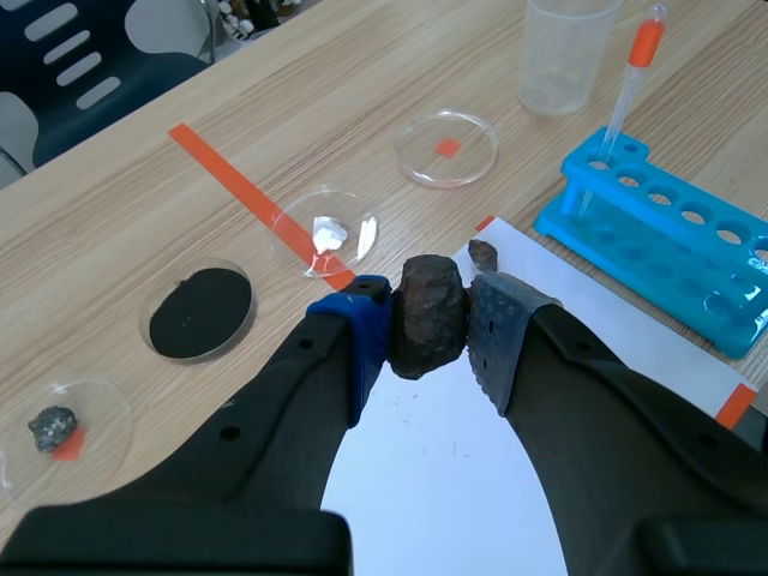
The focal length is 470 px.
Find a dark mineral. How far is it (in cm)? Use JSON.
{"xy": [430, 297], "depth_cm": 12.1}
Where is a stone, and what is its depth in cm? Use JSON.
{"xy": [484, 255], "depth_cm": 34.0}
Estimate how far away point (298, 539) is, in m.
0.050
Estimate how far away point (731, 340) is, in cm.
29.6
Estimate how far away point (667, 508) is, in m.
0.068
